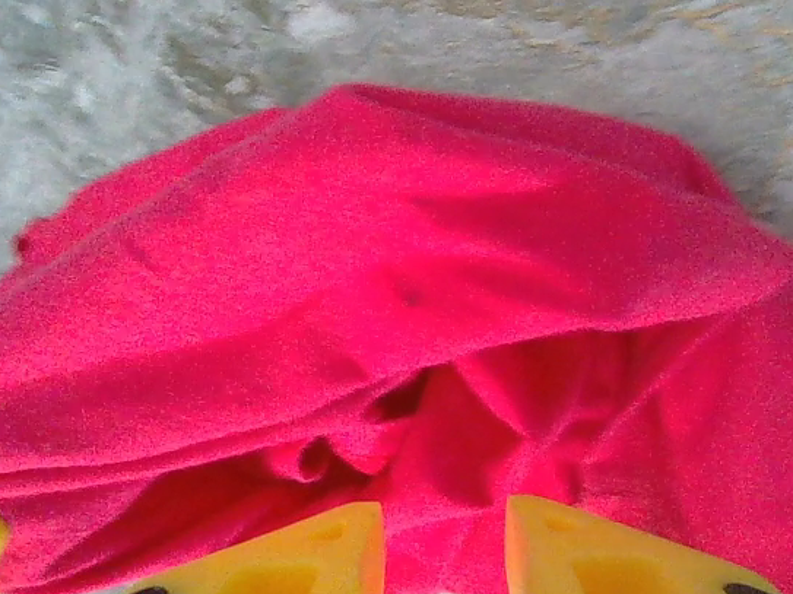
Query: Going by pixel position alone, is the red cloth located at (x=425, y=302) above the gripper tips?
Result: yes
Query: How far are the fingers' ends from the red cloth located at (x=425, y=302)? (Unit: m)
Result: about 0.072 m
